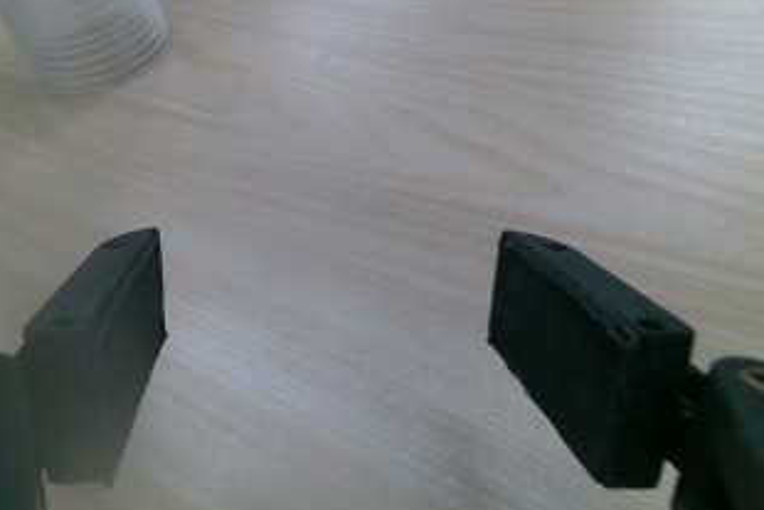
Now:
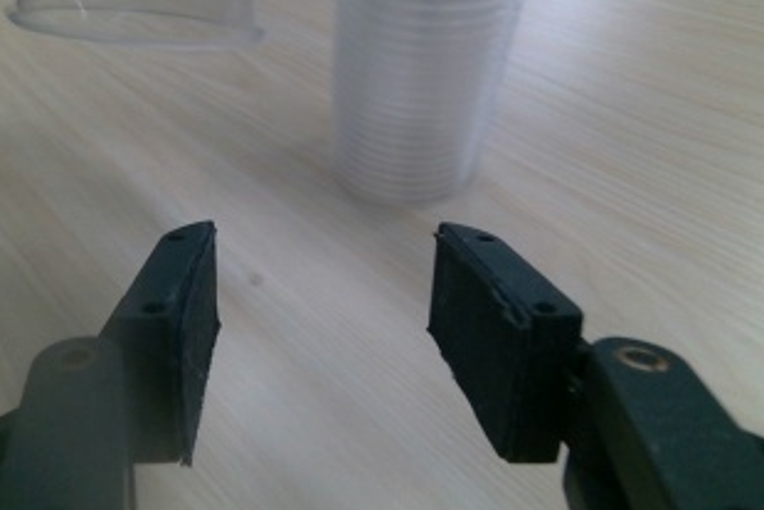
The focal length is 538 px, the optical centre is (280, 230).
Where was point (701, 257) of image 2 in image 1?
[370, 52]
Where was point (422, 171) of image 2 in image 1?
[97, 47]
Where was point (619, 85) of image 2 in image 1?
out of view
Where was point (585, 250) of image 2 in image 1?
[268, 77]
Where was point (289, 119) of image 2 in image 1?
out of view
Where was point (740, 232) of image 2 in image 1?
[405, 22]
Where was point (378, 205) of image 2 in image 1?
[78, 97]
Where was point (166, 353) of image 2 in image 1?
on the gripper
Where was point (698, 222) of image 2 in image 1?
[371, 24]
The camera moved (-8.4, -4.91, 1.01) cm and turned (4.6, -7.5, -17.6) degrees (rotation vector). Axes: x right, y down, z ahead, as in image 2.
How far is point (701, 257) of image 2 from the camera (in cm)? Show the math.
In image 1: (370, 52)
Lens distortion: small
Without the rotation = (370, 52) rotated by (-4.6, 7.5, 17.6) degrees = (485, 139)
Shift in x = 485 − 701 = -216 px
Pixels from centre = 485 − 280 = 205 px
Depth = (focal length × move right − pixels from centre × move ahead) ÷ shift = (538 × (-8.4) − 205 × 1.01) ÷ (-216) = (-4519.2 − 207.05) ÷ (-216) = -4726.25 ÷ (-216) = 21.9 cm
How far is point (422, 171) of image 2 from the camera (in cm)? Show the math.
In image 1: (97, 47)
Lens distortion: small
Without the rotation = (97, 47) rotated by (-4.6, 7.5, 17.6) degrees = (229, 64)
Shift in x = 229 − 422 = -193 px
Pixels from centre = 229 − 280 = -51 px
Depth = (focal length × move right − pixels from centre × move ahead) ÷ shift = (538 × (-8.4) − (-51) × 1.01) ÷ (-193) = (-4519.2 − (-51.51)) ÷ (-193) = -4467.69 ÷ (-193) = 23.1 cm
